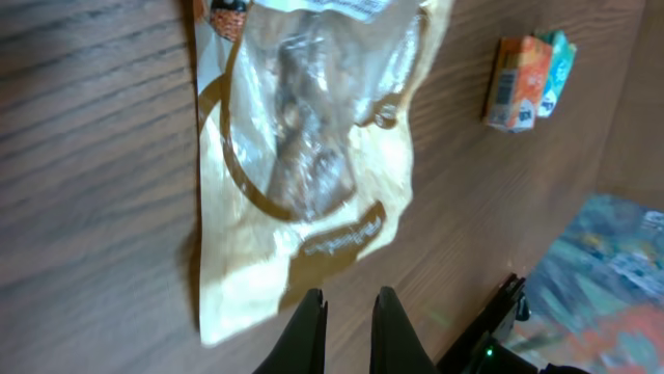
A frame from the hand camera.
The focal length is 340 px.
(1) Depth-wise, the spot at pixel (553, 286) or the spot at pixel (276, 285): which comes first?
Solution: the spot at pixel (276, 285)
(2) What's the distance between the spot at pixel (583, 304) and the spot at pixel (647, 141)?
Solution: about 19.2 inches
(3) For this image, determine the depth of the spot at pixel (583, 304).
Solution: about 36.6 inches
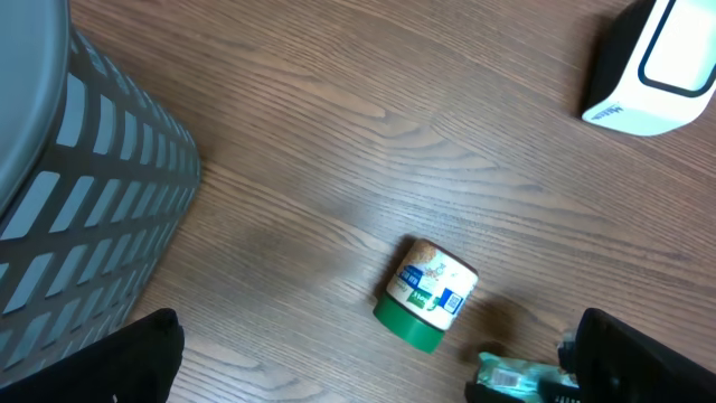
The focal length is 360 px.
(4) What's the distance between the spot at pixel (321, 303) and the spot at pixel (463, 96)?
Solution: about 10.2 inches
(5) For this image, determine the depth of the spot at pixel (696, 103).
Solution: about 13.1 inches
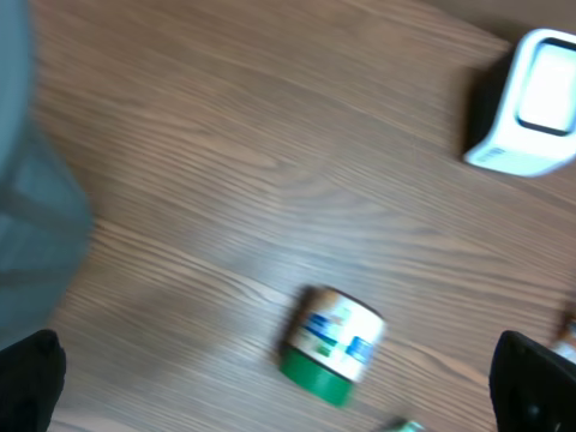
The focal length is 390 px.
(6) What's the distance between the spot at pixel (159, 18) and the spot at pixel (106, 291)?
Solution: about 11.2 inches
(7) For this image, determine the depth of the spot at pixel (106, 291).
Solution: about 13.7 inches
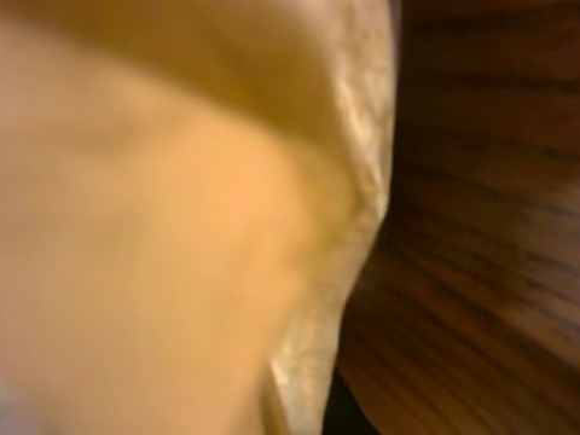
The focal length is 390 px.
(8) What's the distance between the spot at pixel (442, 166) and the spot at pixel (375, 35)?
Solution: about 1.0 inches
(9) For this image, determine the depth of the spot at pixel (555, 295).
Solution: about 2.3 inches
